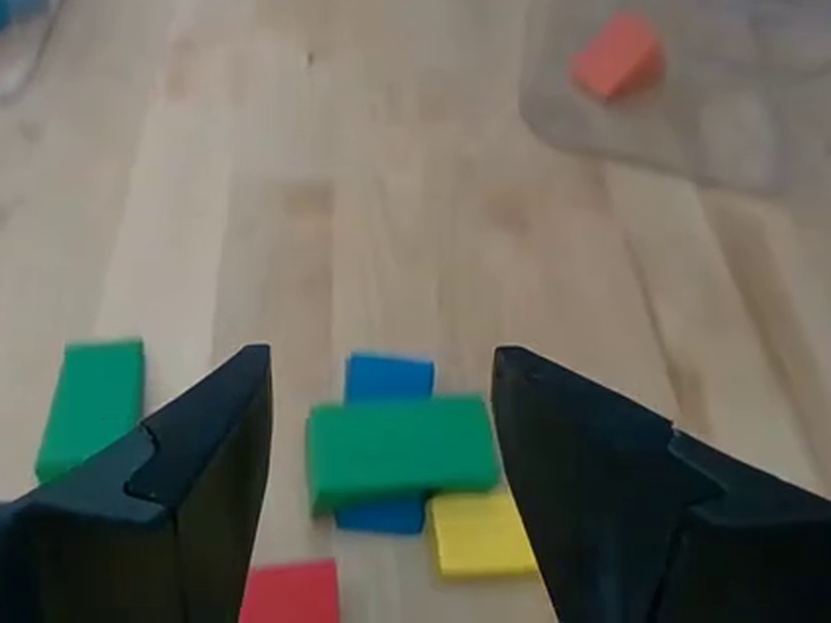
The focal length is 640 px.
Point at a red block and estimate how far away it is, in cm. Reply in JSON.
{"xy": [290, 592], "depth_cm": 18.5}
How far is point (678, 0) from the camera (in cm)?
43.0
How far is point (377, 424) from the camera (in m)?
0.209
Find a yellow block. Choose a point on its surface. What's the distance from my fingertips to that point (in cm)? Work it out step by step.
Where the fingertips would meet: pixel (383, 385), depth ≈ 11.0 cm
Yellow block: pixel (473, 521), depth ≈ 20.8 cm
Ahead = object depth − fingertip depth = 20.8 − 11.0 = 9.8 cm
Right of the fingertips ≈ 3.9 cm
Down from the fingertips ≈ 6.2 cm
Straight-line distance = √(ahead² + right² + down²) = √(9.8² + 3.9² + 6.2²) = 12.2 cm
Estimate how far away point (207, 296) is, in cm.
26.4
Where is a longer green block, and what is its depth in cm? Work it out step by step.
Position in the image: (390, 448)
Edge pixels: (392, 400), (405, 494)
Span in the image = √((405 − 392)² + (494 − 400)²) = 95 px
Actual span ≈ 3.0 cm
Distance = focal length × actual span ÷ span in the image = 640 × 3.0 ÷ 95 = 20.2 cm
